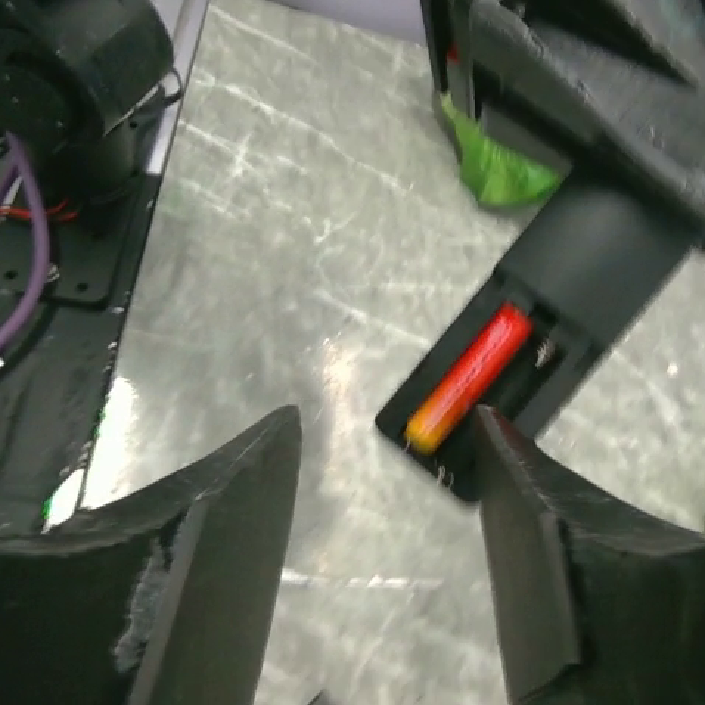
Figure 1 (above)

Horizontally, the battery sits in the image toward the right.
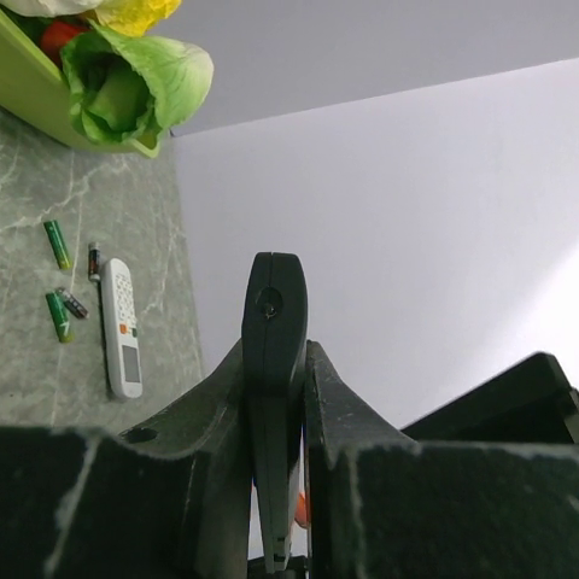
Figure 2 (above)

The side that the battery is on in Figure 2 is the left.
